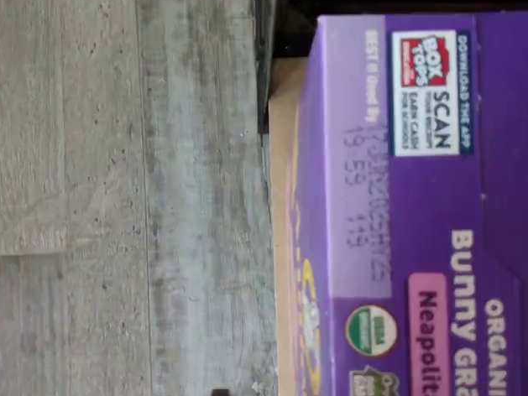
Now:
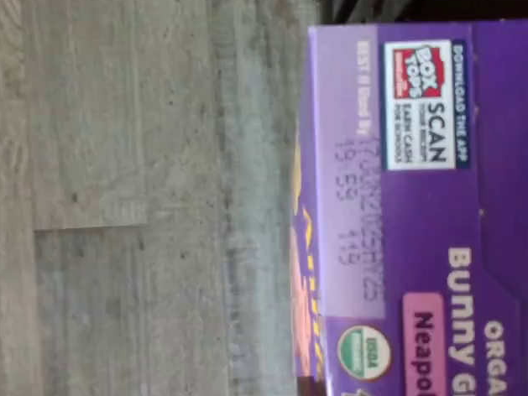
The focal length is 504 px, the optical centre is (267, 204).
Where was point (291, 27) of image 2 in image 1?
[226, 43]
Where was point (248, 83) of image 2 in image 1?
[180, 101]
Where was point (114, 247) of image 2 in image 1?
[31, 276]
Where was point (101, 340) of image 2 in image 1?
[14, 378]
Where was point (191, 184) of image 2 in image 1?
[116, 208]
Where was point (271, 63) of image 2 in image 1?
[205, 80]
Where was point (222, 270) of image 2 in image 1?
[148, 302]
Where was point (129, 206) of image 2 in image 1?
[48, 232]
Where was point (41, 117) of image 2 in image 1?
out of view
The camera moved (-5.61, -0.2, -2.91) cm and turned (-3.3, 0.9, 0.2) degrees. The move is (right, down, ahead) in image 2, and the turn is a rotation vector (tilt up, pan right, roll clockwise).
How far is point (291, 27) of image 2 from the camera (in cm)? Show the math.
Match in image 1: (226, 43)
Lens distortion: small
Corrected for the turn = (226, 43) rotated by (3.3, -0.9, -0.2) degrees = (216, 10)
Parallax in x = 216 - 291 = -75 px
Pixels from centre = 216 - 267 = -51 px
Depth = (focal length · move right - pixels from centre · move ahead) / parallax = (504 · (-5.61) - (-51) · (-2.91)) / (-75) = (-2827.44 - 148.41) / (-75) = -2975.85 / (-75) = 39.7 cm
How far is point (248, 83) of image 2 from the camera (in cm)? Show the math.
Match in image 1: (180, 101)
Lens distortion: small
Corrected for the turn = (180, 101) rotated by (3.3, -0.9, -0.2) degrees = (170, 70)
Parallax in x = 170 - 248 = -78 px
Pixels from centre = 170 - 267 = -97 px
Depth = (focal length · move right - pixels from centre · move ahead) / parallax = (504 · (-5.61) - (-97) · (-2.91)) / (-78) = (-2827.44 - 282.27) / (-78) = -3109.71 / (-78) = 39.9 cm
